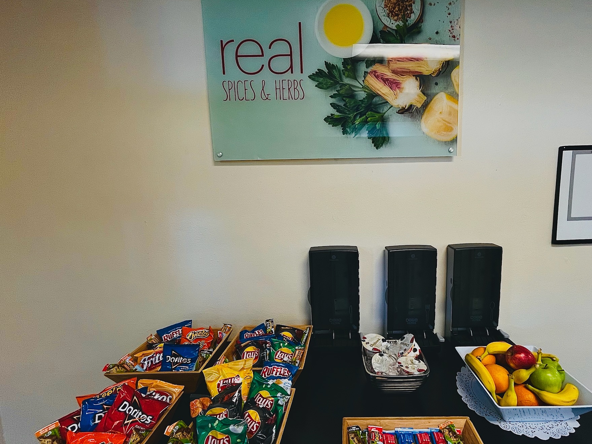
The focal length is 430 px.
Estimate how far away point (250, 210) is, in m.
1.320
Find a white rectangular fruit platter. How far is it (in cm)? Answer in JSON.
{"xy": [540, 411], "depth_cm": 95.7}
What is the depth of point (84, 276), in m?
1.349
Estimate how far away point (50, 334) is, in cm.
138.4
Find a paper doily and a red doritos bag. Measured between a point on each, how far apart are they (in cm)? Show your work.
Paper doily: at (513, 427), depth: about 95.2 cm
Red doritos bag: at (132, 412), depth: about 90.7 cm
Gap in the image plane: about 82.6 cm
Depth gap = 95.2 - 90.7 = 4.5 cm
Straight-line distance = sqrt(gap in the image plane^2 + depth gap^2) = sqrt(82.6^2 + 4.5^2) = 82.7 cm
